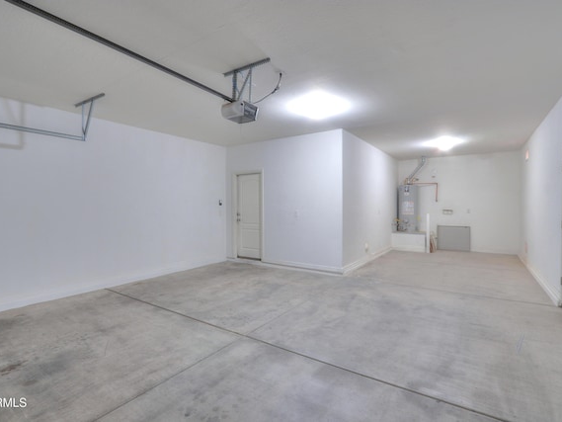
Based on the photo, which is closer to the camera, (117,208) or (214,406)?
(214,406)

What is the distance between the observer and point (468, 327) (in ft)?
10.2

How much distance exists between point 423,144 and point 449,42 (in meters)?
4.52

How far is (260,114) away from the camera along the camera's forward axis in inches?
168

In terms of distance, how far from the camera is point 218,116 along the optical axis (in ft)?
14.3

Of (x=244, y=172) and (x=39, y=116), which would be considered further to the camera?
(x=244, y=172)

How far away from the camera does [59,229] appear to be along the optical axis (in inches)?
158

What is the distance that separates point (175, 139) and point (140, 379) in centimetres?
457

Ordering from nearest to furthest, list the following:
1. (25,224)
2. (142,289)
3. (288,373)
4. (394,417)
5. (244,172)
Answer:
(394,417)
(288,373)
(25,224)
(142,289)
(244,172)

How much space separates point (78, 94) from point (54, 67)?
731 mm

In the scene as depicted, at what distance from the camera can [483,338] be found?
285cm

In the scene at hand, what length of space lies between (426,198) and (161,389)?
8461mm

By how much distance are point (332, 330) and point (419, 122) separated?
369cm

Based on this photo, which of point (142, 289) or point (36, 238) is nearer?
point (36, 238)

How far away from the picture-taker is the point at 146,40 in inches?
92.0

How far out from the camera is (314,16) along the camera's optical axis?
208cm

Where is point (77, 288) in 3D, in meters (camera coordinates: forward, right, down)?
(4.18, -3.05, 1.15)

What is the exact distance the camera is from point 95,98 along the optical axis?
361cm

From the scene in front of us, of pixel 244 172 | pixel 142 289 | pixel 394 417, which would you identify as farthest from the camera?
pixel 244 172

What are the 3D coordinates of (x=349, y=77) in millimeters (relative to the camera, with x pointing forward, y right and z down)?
(3087, 725, -1429)

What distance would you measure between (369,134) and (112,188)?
15.8ft

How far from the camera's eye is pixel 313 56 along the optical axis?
8.65 feet

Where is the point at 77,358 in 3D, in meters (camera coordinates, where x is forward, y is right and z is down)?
(2.44, -1.78, 1.29)
